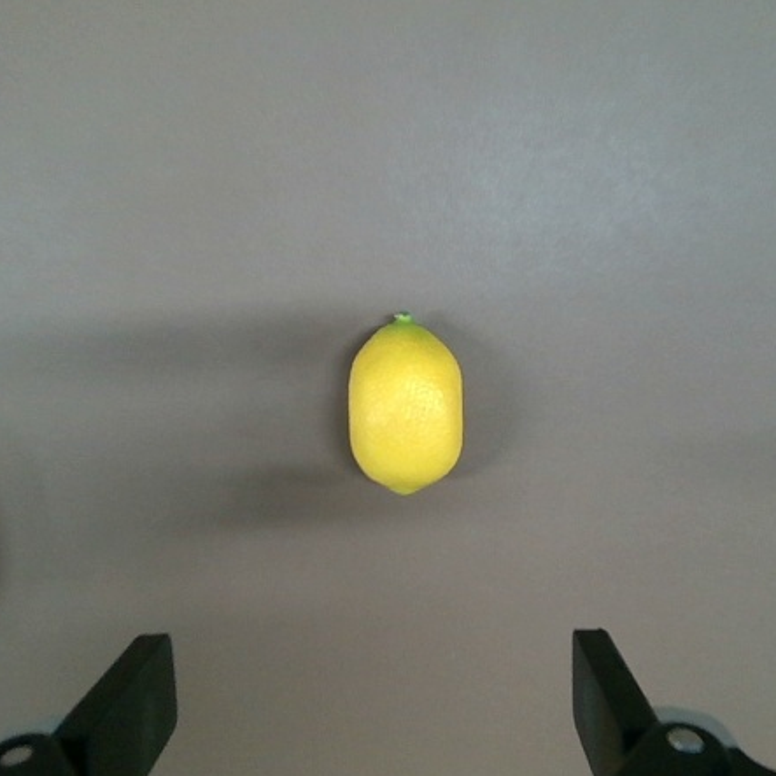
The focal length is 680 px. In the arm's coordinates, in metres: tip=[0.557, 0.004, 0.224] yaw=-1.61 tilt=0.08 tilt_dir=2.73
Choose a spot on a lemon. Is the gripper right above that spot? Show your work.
Lemon: at (407, 409)
Spot straight below the gripper: (403, 450)
Error right in the image ~ 0.002 m
Error up in the image ~ 0.020 m
Image right, in the arm's axes = (cos(yaw), sin(yaw)) = (cos(-1.61), sin(-1.61)) = (-0.039, -0.999)
Image up, in the arm's axes = (-sin(yaw), cos(yaw)) = (0.999, -0.039)
Move = error right * image right + error up * image up = 0.002 * (-0.039, -0.999) + 0.020 * (0.999, -0.039) = (0.020, -0.003) m
Goal = tip + move = (0.557, 0.004) + (0.020, -0.003) = (0.577, 0.001) m
Length of the move = sqrt(0.020**2 + (-0.003)**2) = 0.02022 m
Lined up (within 0.02 m)? 0.02022 >= 0.02, so no
